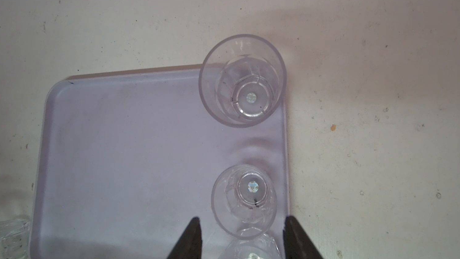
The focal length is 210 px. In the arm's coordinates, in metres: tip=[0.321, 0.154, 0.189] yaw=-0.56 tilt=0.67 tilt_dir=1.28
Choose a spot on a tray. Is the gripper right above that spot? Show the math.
Tray: pixel (138, 151)
Spot straight below the gripper: (266, 178)
Offset right in the image ≈ -0.186 m
Offset up in the image ≈ 0.032 m
Image right, in the arm's axes = (cos(yaw), sin(yaw)) = (cos(-0.56), sin(-0.56)) = (0.847, -0.531)
Image up, in the arm's axes = (-sin(yaw), cos(yaw)) = (0.531, 0.847)
Move = offset right * image right + offset up * image up = -0.186 * (0.847, -0.531) + 0.032 * (0.531, 0.847) = (-0.141, 0.126) m
Target = tip + move = (0.321, 0.154) + (-0.141, 0.126) = (0.180, 0.280) m
Length of the move = sqrt((-0.141)^2 + 0.126^2) = 0.189 m
Lined up (within 0.02 m)? 0.189 >= 0.02, so no
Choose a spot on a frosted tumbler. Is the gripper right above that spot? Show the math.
Frosted tumbler: pixel (254, 85)
Spot straight below the gripper: (266, 178)
Offset right in the image ≈ -0.012 m
Offset up in the image ≈ 0.114 m
Image right, in the arm's axes = (cos(yaw), sin(yaw)) = (cos(-0.56), sin(-0.56)) = (0.847, -0.531)
Image up, in the arm's axes = (-sin(yaw), cos(yaw)) = (0.531, 0.847)
Move = offset right * image right + offset up * image up = -0.012 * (0.847, -0.531) + 0.114 * (0.531, 0.847) = (0.050, 0.103) m
Target = tip + move = (0.321, 0.154) + (0.050, 0.103) = (0.371, 0.257) m
Length of the move = sqrt(0.050^2 + 0.103^2) = 0.114 m
Lined up (within 0.02 m)? 0.114 >= 0.02, so no
